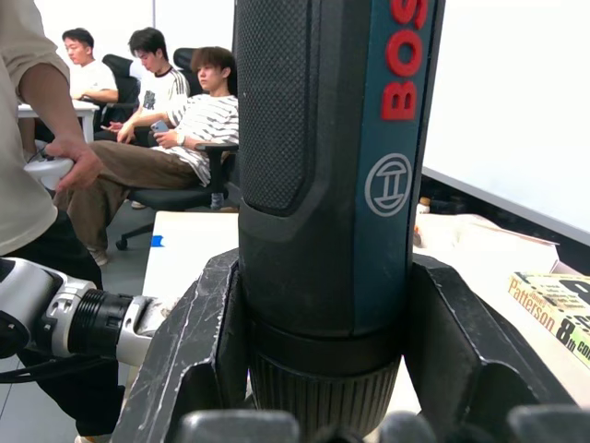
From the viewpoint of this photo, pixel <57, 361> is 0.317 meters away.
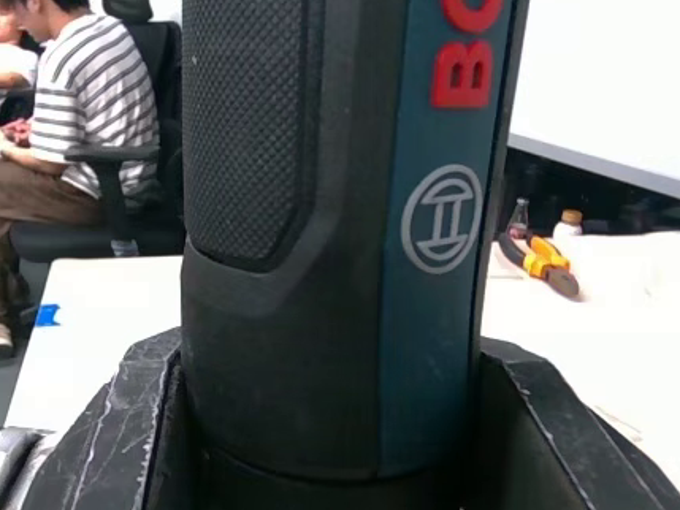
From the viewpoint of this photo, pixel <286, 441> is 0.068 meters away.
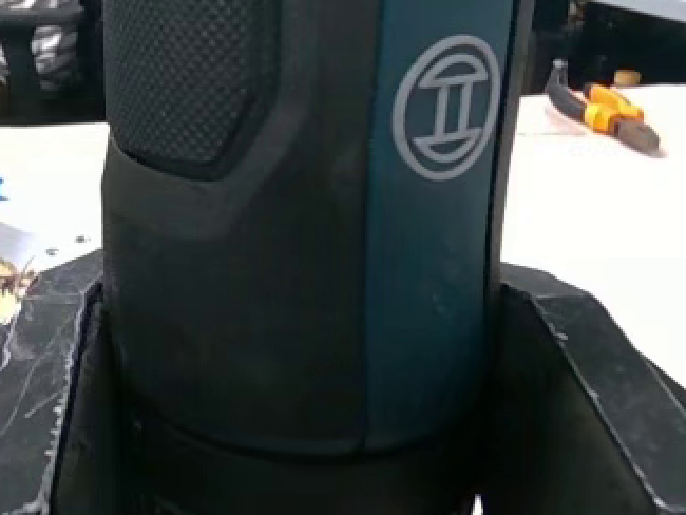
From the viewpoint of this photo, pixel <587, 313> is 0.077 meters away.
